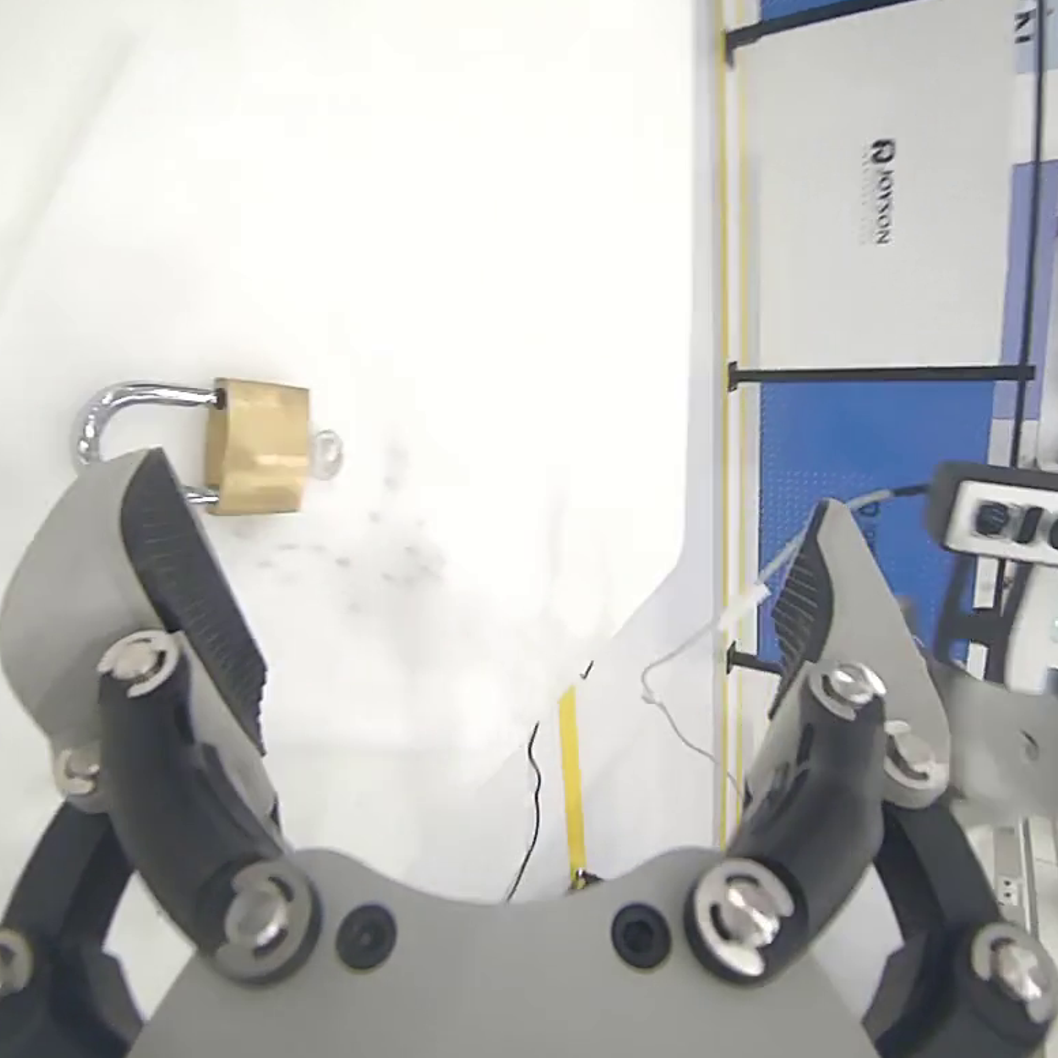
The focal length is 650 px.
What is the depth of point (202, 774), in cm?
7.0
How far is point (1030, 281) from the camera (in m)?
2.341
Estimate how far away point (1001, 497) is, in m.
0.260
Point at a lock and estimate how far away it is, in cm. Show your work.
Pixel: (264, 448)
Opposite edges: (208, 390), (208, 509)
Size in pixels = 509 - 390 = 119 px
Physical size ~ 3.9 cm
Depth = focal length * physical size / size in pixels = 650 * 3.9 / 119 = 21.3 cm
